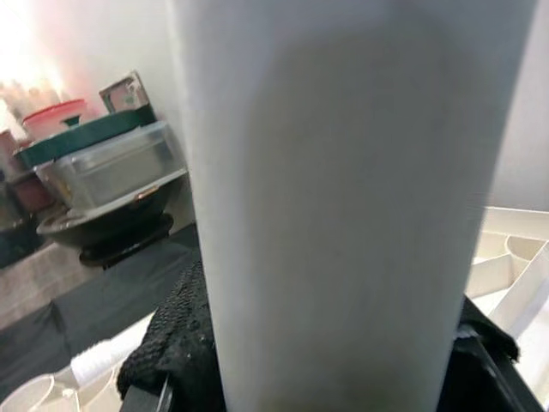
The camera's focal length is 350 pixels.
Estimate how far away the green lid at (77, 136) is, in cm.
79.5
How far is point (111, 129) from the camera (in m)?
0.812
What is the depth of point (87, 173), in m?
0.784
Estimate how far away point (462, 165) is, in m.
0.048
